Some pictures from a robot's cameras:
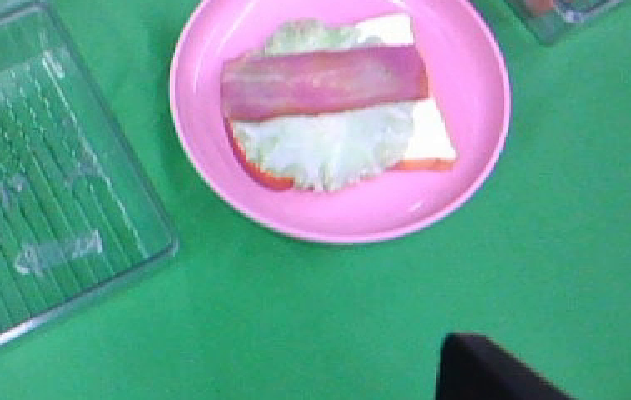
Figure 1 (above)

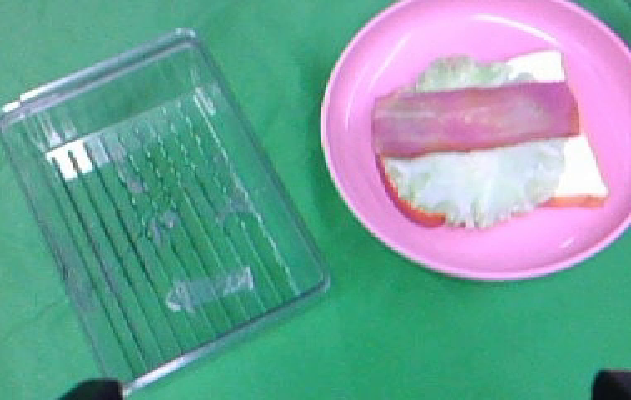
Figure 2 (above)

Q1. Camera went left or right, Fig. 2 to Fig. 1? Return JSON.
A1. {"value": "right"}

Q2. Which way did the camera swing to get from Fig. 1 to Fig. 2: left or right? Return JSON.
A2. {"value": "left"}

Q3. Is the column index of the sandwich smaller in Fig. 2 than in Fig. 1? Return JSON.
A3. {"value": "no"}

